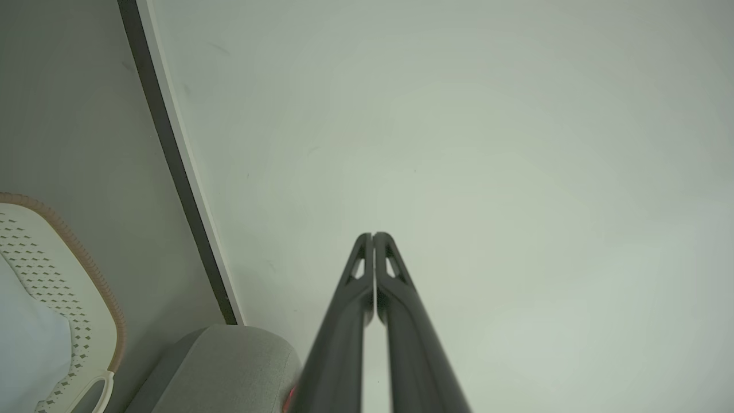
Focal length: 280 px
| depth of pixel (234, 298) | 89.2 cm |
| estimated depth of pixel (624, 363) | 100.4 cm |
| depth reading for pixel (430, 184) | 69.7 cm |
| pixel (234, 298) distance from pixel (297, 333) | 24.6 cm |
